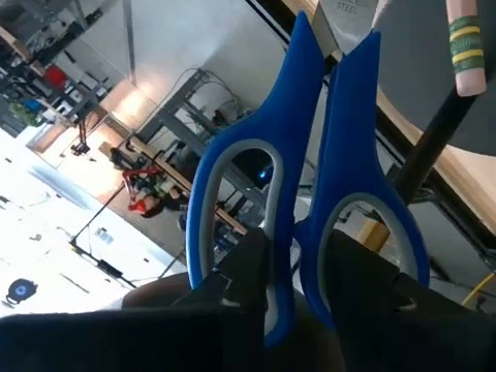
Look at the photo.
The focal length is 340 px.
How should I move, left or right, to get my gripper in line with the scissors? The side of the gripper that the scissors is on is the left.
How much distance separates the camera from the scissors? The depth of the scissors is 10.8 centimetres.
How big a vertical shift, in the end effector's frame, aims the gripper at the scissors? Relative to where the jaws point in the wrist view, the scissors are 3.6 centimetres up.
